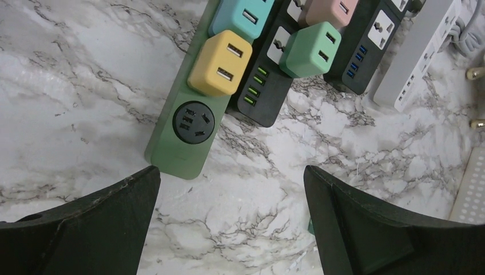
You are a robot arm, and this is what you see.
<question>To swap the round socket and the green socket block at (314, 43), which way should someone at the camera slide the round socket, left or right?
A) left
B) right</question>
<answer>B</answer>
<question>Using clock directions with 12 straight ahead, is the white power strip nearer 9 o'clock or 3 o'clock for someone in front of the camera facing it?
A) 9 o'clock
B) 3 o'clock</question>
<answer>A</answer>
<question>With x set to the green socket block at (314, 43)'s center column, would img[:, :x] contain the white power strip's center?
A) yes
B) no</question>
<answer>B</answer>
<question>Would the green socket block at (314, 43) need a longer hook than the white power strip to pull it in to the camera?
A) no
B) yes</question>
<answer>A</answer>
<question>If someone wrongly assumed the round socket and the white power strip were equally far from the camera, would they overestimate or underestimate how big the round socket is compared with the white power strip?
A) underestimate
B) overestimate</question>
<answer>B</answer>
